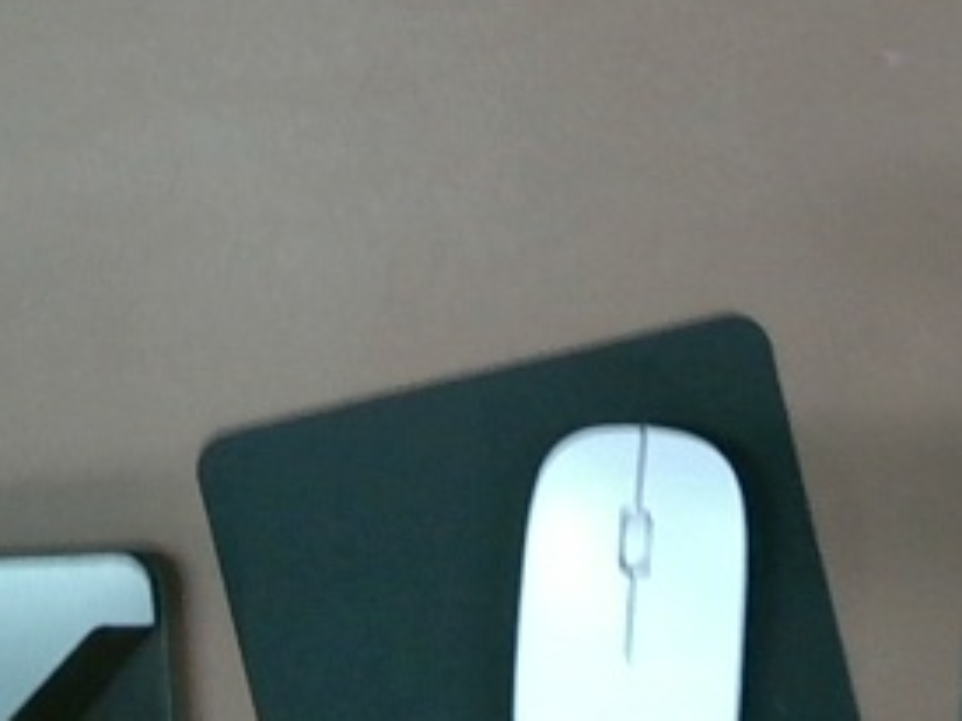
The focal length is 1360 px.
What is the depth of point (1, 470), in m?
0.381
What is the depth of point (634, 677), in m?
0.352
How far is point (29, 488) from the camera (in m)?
0.381
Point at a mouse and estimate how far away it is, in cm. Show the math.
Pixel: (631, 558)
Edge pixels: (519, 634), (743, 647)
Size in the image = √((743 - 519)² + (647 - 634)²) = 224 px
Real size ≈ 5.8 cm
Depth = focal length · real size / size in the image = 1360 · 5.8 / 224 = 35.2 cm
